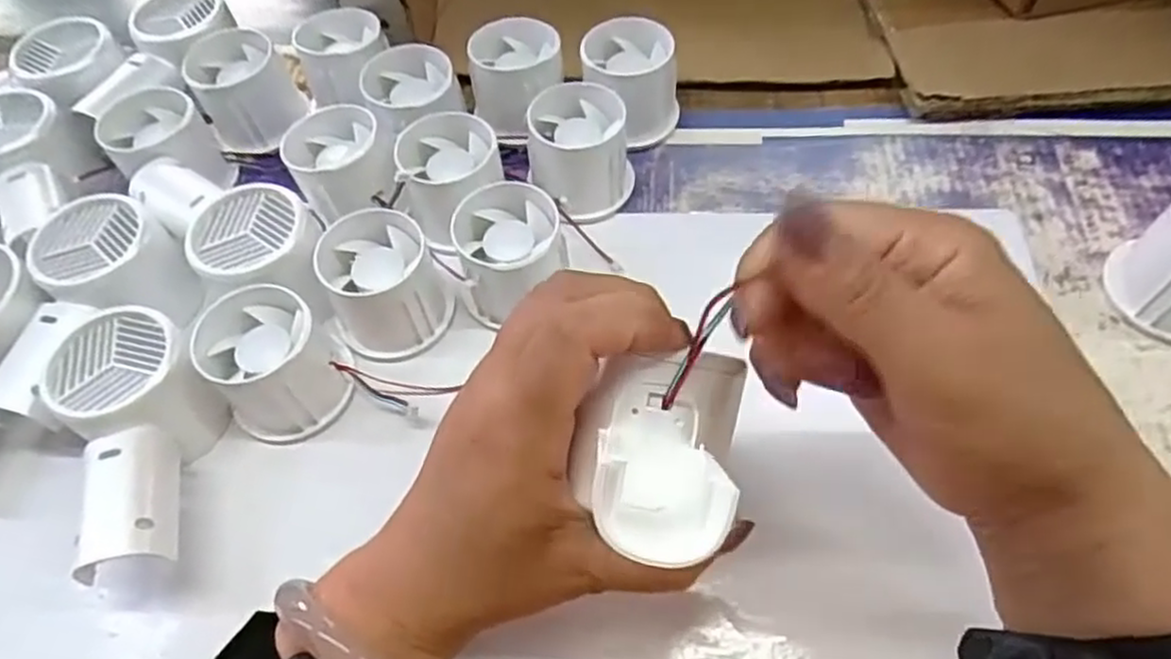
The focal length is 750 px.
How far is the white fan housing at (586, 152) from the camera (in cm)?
39.6
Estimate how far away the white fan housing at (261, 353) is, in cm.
34.0
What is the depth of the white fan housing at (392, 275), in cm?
35.9
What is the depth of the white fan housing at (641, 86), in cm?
42.5
